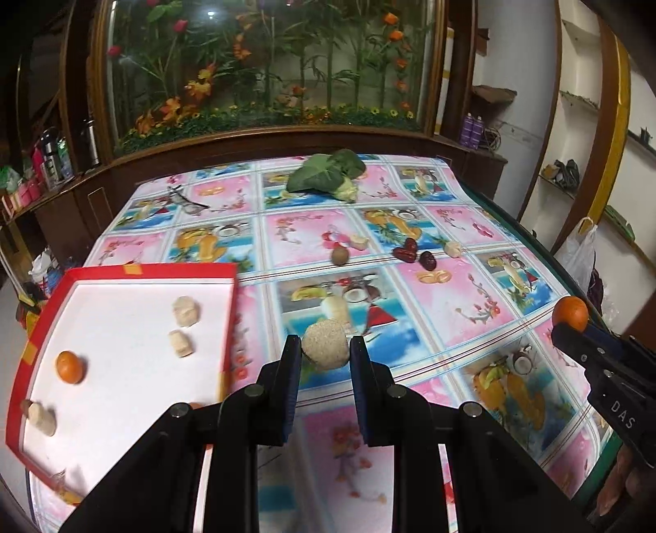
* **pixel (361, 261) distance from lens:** 12 in
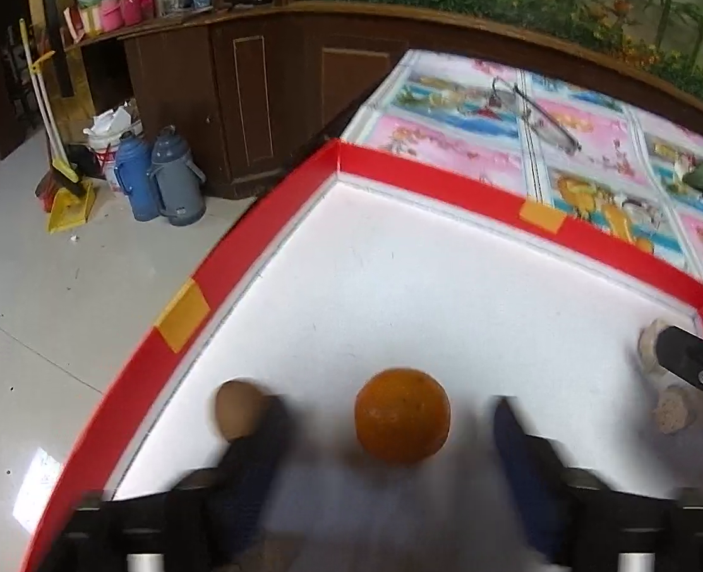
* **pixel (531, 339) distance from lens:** 6 in
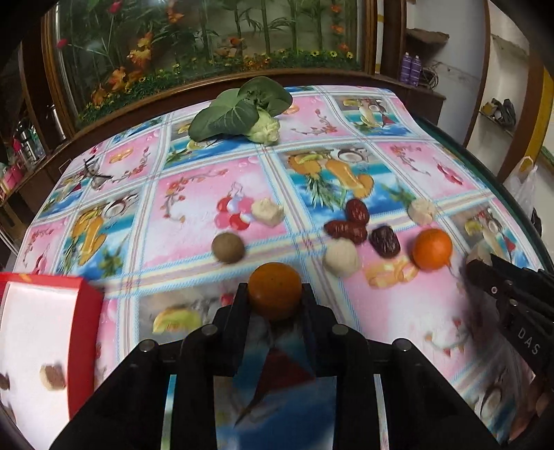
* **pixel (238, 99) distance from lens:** 9 in
